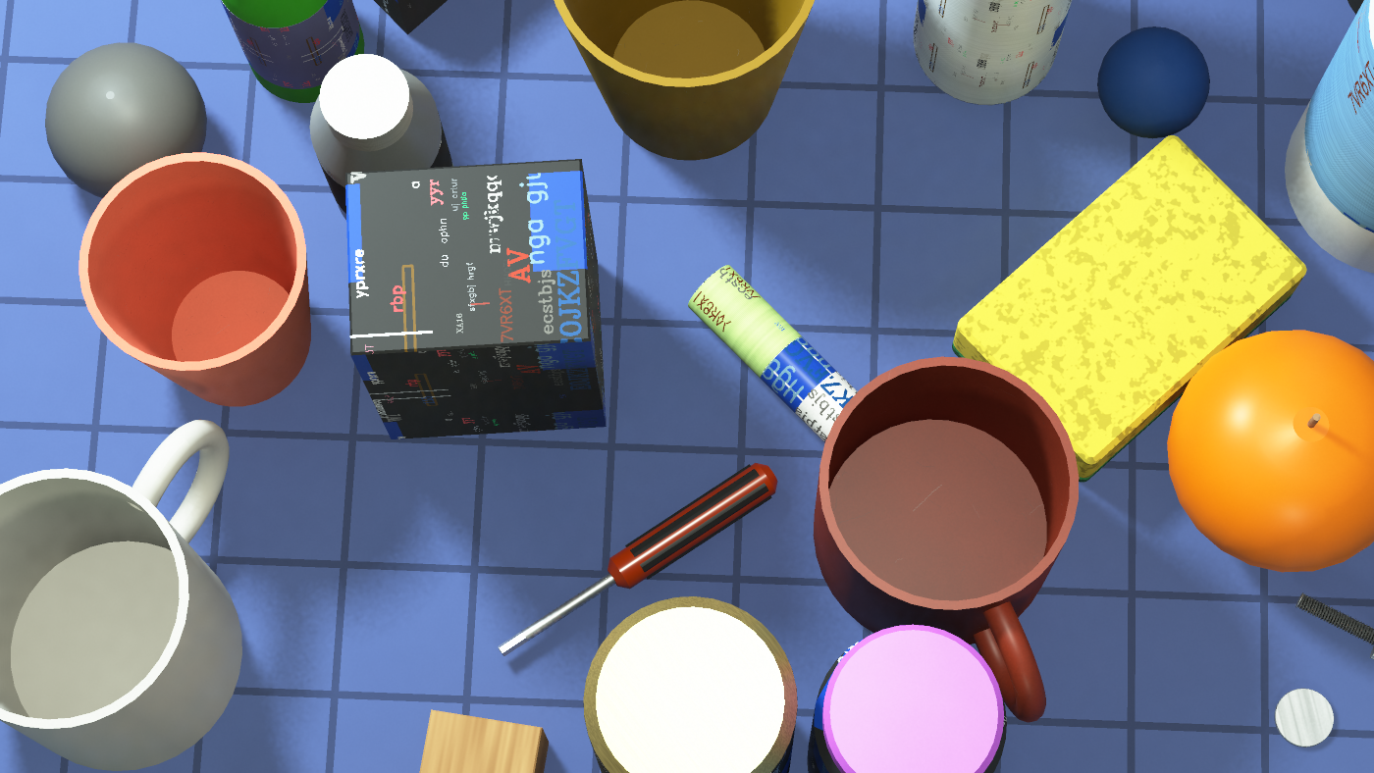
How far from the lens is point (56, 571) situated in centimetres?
105.6

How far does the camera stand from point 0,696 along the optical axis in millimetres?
1006

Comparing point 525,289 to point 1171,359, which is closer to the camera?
point 525,289

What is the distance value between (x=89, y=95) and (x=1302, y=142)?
1.392 feet

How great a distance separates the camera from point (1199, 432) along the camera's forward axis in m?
1.004

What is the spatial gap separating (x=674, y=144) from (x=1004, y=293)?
129 millimetres

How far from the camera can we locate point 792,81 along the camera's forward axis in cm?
110.2

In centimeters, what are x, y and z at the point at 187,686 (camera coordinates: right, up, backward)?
(-16.3, -9.8, -98.3)

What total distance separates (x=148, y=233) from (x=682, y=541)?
0.212 metres

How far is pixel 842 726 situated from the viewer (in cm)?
92.0

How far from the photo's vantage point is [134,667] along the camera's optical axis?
1.047m

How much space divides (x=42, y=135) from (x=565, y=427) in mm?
223

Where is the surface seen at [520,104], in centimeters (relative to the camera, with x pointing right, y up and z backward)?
(-6.1, 10.3, -110.1)

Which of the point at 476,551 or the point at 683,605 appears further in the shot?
the point at 476,551

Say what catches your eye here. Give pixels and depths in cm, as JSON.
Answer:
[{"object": "bottle", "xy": [374, 123], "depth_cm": 100.1}, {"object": "screwdriver", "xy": [668, 541], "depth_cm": 104.6}]

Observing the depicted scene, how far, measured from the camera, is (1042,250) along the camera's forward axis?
3.451ft

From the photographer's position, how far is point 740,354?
1.062 metres
